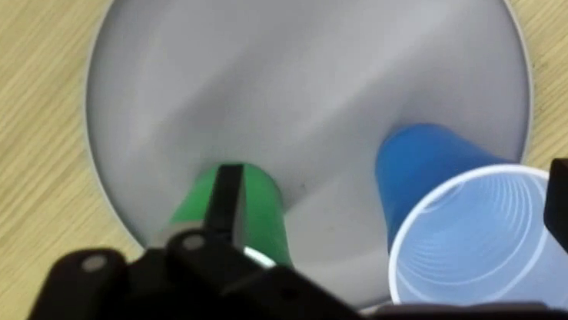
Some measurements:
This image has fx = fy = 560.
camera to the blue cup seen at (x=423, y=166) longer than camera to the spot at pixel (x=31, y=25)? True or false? false
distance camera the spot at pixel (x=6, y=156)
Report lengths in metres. around 0.355 m
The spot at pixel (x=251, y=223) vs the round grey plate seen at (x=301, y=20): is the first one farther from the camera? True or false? false
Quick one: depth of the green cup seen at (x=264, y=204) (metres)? around 0.306 m
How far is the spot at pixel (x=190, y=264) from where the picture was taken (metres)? around 0.110 m
